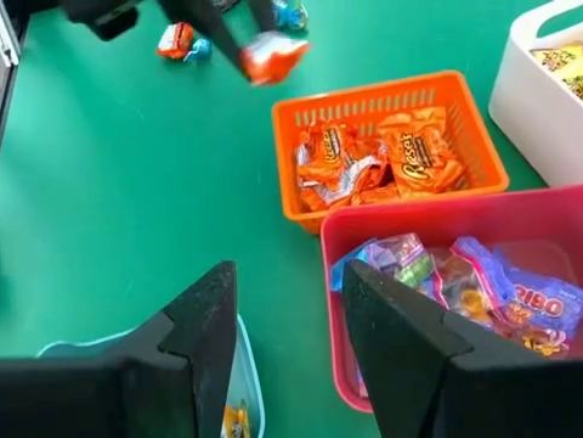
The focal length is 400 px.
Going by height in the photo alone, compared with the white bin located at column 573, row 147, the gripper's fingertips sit lower.
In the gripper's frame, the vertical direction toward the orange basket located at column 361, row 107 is up.
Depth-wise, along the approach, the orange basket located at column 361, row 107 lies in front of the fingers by 249 mm.
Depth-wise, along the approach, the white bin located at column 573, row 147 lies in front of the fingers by 176 mm.
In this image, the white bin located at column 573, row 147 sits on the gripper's right.
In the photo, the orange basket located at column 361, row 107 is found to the right of the gripper.
